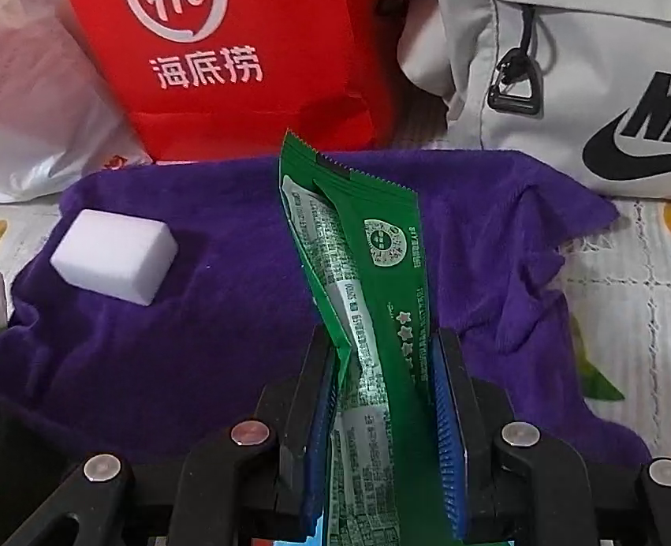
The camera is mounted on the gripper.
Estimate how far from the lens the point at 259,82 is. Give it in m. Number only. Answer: 0.307
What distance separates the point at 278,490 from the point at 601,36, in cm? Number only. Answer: 25.5
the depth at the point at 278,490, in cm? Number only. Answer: 7.2
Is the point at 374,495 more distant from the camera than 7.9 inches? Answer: No.
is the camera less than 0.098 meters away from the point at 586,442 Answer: No.
